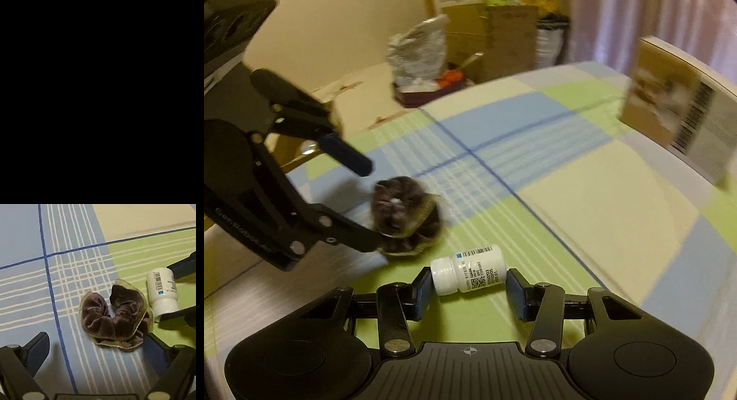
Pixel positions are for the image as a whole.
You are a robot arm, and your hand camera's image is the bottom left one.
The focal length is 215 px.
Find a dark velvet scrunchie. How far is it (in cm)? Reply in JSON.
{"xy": [114, 320], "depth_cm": 16.5}
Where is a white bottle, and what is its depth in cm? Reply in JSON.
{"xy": [163, 292], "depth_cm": 18.8}
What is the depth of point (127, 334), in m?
0.166
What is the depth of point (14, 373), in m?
0.073
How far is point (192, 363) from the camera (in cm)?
8.0
